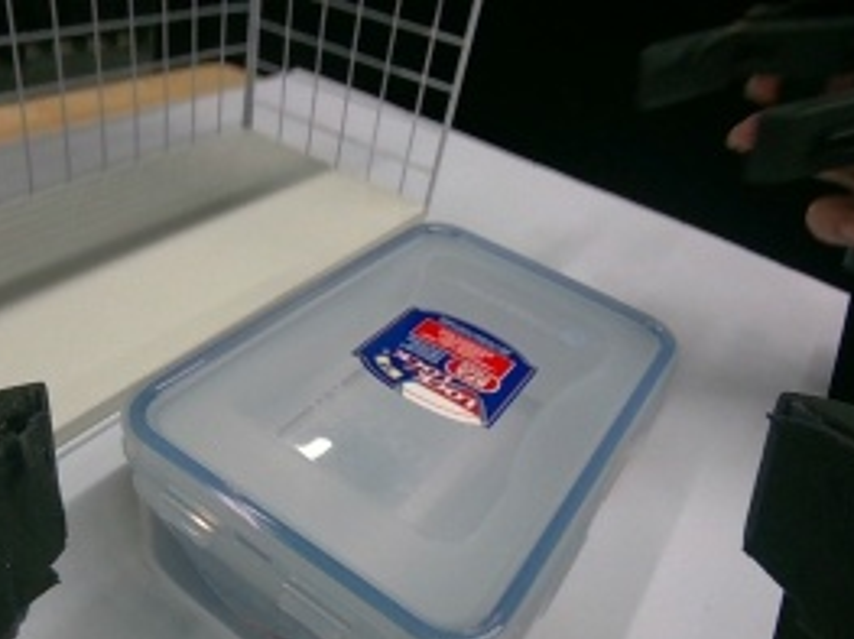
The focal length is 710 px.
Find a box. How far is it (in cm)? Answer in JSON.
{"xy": [375, 449], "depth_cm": 20.4}
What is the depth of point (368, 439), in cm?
20.6
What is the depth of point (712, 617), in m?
0.26
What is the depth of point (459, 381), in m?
0.23
